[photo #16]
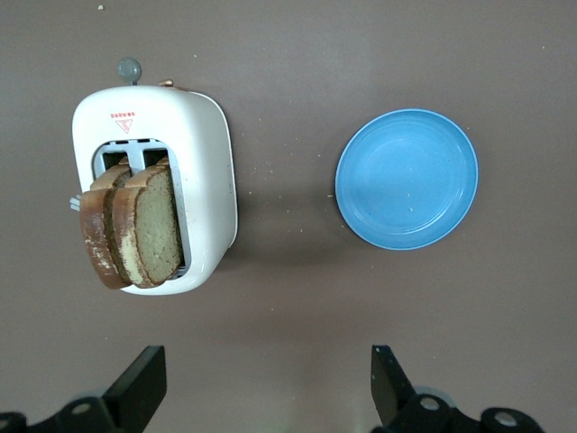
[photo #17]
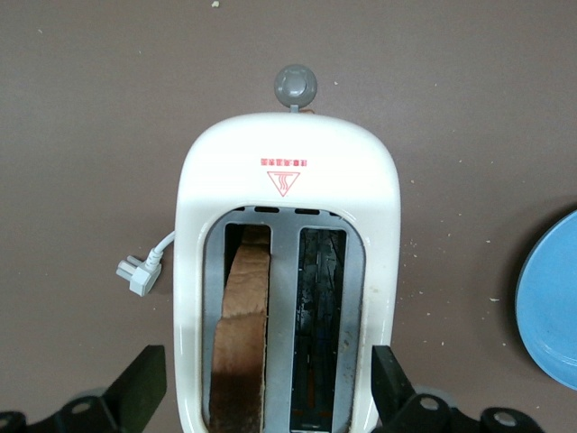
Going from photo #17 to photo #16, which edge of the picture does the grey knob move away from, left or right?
right
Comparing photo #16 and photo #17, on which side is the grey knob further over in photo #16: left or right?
left
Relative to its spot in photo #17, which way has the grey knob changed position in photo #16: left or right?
left
